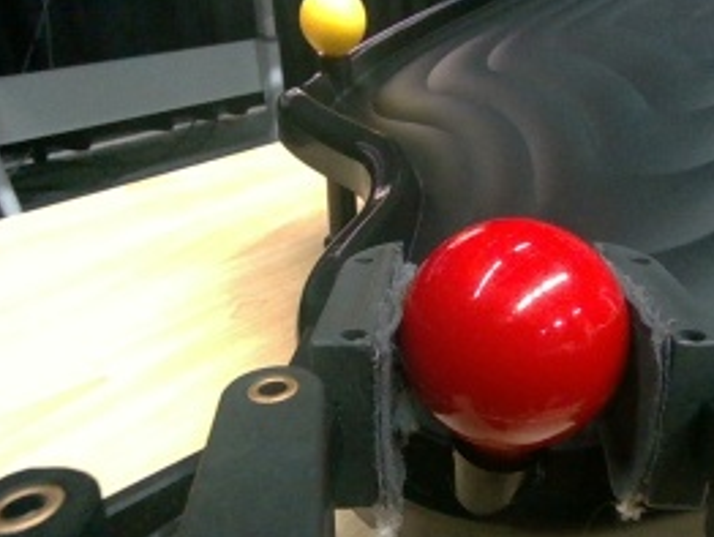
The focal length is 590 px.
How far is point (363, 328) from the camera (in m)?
0.078
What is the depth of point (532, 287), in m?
0.082
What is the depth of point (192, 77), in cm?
163.9
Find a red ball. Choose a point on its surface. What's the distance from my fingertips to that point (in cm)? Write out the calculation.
Where the fingertips would meet: at (492, 315), depth ≈ 11.4 cm
Red ball: at (516, 323), depth ≈ 7.9 cm
Ahead = object depth − fingertip depth = 7.9 − 11.4 = -3.5 cm
Right of the fingertips ≈ 0.0 cm
Down from the fingertips ≈ -0.1 cm
Distance = √(ahead² + right² + down²) = √((-3.5)² + 0.0² + (-0.1)²) = 3.5 cm
